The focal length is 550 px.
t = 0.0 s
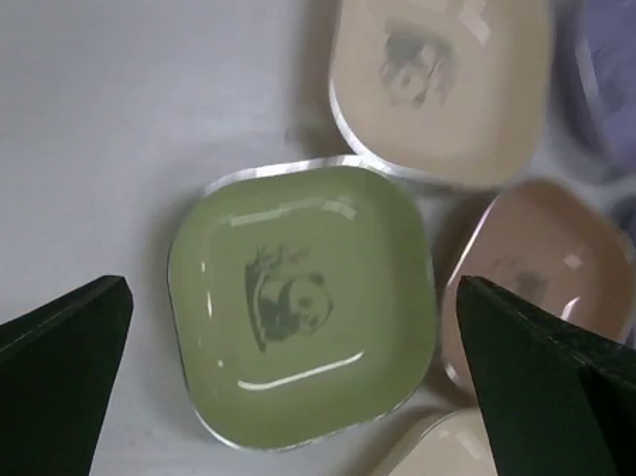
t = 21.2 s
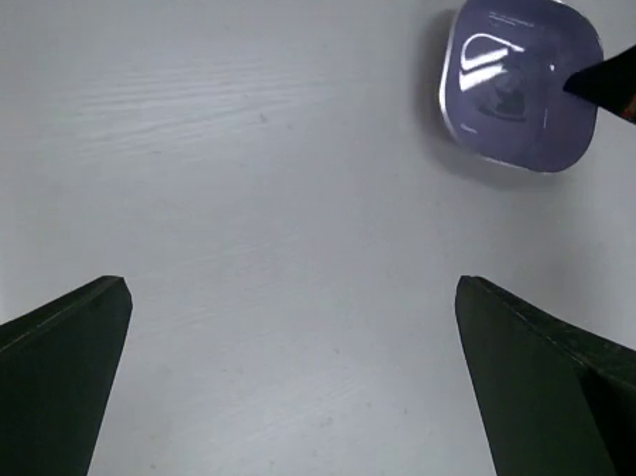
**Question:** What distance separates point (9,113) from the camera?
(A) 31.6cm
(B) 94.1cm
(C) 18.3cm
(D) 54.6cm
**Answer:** A

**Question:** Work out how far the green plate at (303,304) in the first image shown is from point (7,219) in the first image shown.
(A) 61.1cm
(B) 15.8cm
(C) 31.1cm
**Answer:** B

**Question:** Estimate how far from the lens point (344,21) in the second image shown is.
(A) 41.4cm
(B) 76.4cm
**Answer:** A

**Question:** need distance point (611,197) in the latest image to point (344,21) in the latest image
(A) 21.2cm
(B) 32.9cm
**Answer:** B

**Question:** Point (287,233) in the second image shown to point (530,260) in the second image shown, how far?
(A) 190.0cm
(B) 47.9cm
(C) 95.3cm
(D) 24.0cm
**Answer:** D

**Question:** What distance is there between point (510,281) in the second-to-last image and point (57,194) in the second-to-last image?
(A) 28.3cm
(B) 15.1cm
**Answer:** A

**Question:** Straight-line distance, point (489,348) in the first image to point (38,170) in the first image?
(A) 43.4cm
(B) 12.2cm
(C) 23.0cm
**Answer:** C

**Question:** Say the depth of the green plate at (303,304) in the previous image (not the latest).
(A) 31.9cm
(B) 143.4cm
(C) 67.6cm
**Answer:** A

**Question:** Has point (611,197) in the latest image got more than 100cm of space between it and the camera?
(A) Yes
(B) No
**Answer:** B

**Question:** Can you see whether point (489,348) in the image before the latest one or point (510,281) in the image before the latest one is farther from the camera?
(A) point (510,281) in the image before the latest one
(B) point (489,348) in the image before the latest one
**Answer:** A

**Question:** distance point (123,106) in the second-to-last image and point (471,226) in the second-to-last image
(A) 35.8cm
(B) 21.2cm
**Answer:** B

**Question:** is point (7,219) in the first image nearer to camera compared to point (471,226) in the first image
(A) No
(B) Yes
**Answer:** B

